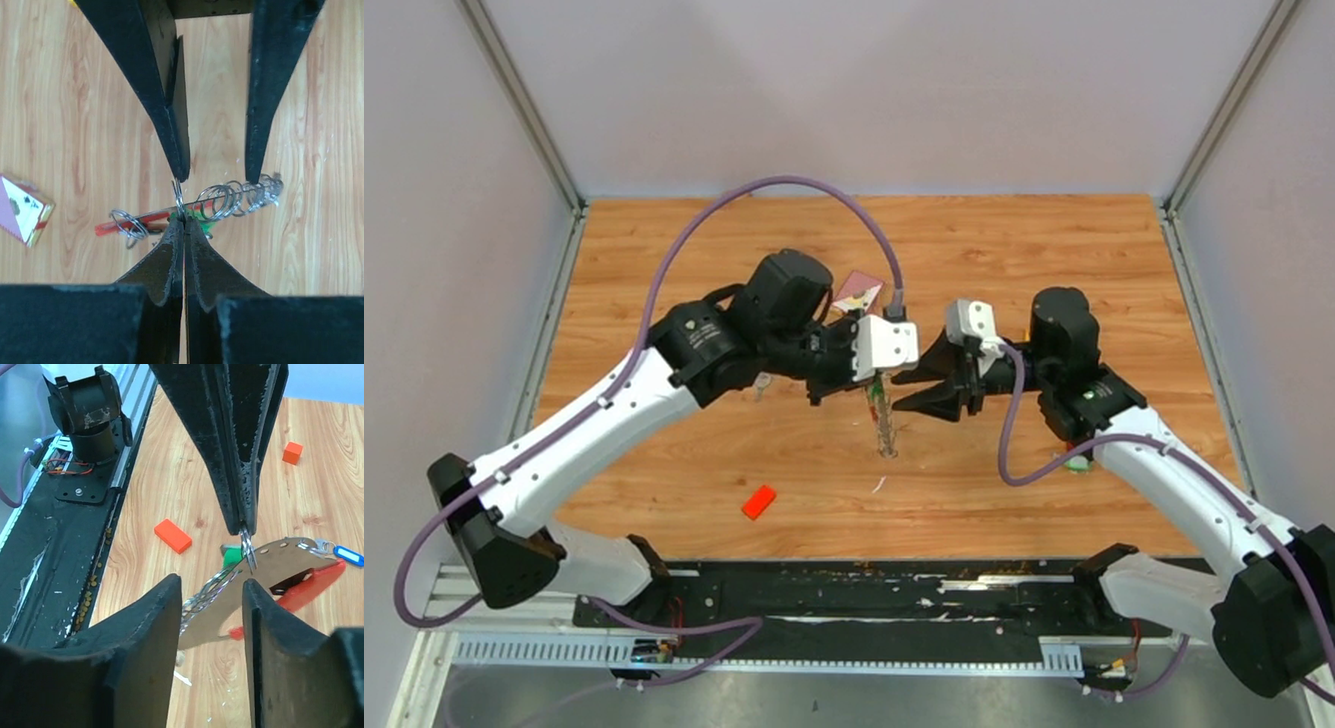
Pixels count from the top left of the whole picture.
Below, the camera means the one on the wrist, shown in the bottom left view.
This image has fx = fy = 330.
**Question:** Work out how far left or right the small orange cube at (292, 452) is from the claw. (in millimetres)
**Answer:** Right by 120 millimetres.

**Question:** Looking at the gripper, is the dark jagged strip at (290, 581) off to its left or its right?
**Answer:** Right.

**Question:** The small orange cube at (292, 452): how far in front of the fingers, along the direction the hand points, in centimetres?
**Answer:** 38.6 centimetres.

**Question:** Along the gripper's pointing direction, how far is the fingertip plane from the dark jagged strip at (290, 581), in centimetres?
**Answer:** 1.1 centimetres.

